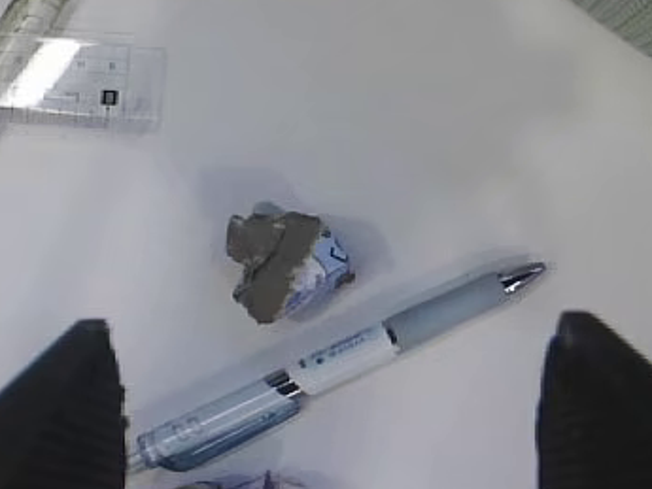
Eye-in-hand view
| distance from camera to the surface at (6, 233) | 30.4 centimeters. |
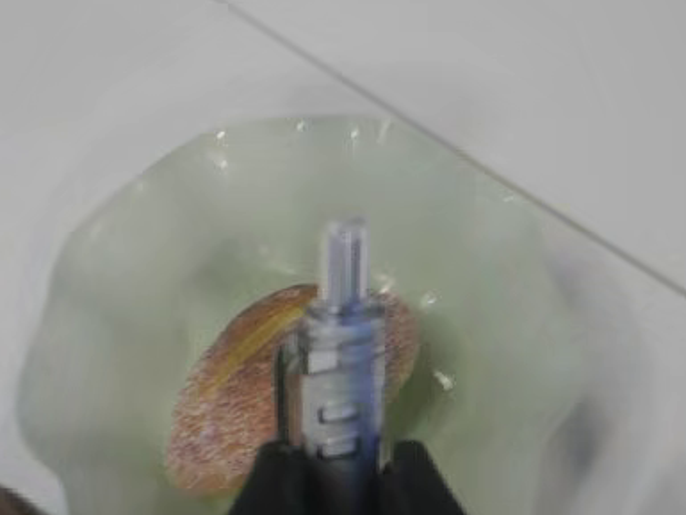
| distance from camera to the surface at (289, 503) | 9.7 centimeters. |
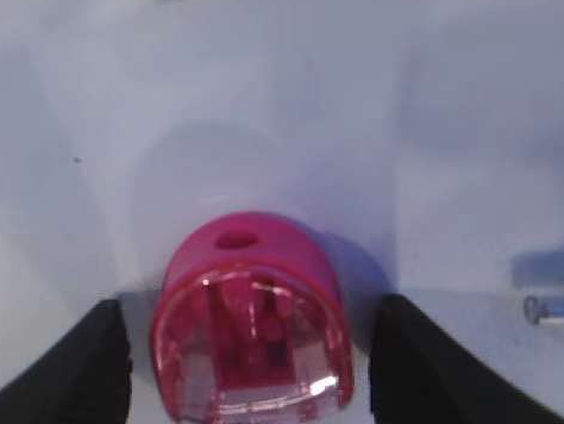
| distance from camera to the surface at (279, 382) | 11.1 centimeters. |
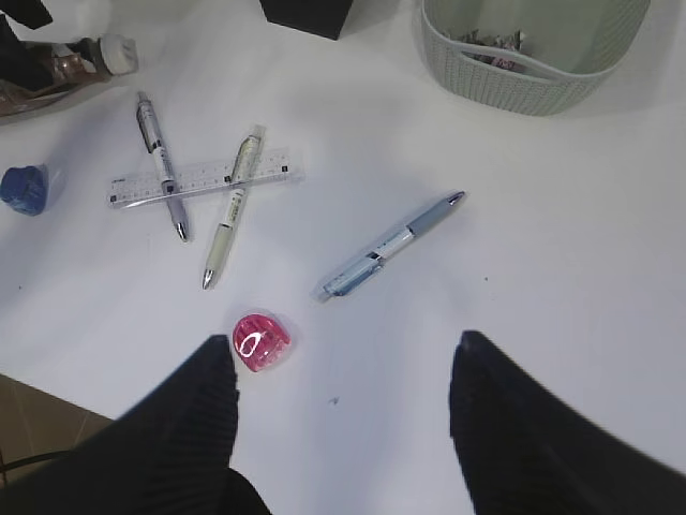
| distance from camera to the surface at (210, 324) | 43.2 centimeters. |
